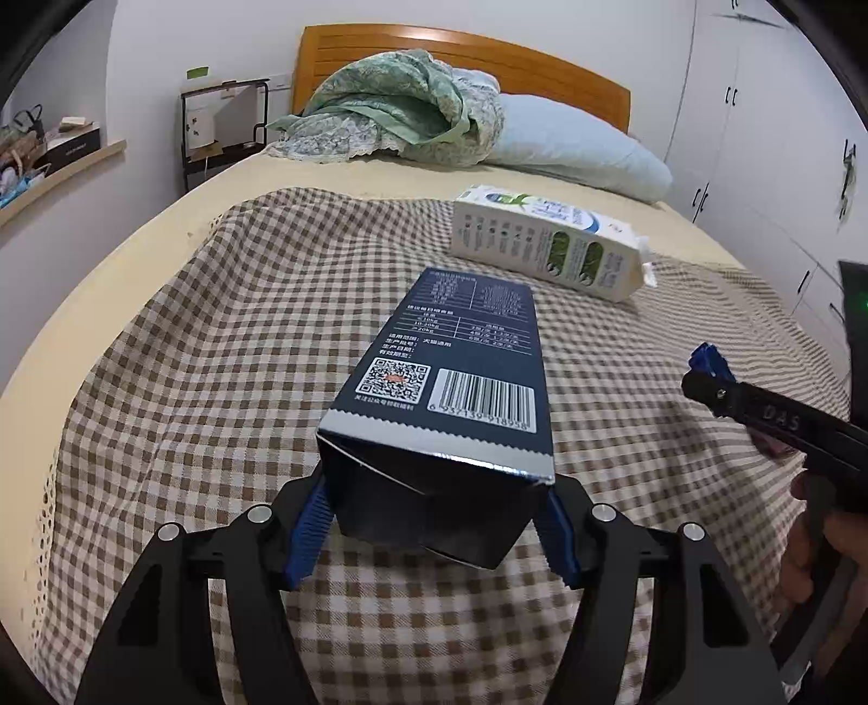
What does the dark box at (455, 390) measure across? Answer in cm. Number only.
6.3

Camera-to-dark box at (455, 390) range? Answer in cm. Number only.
10.2

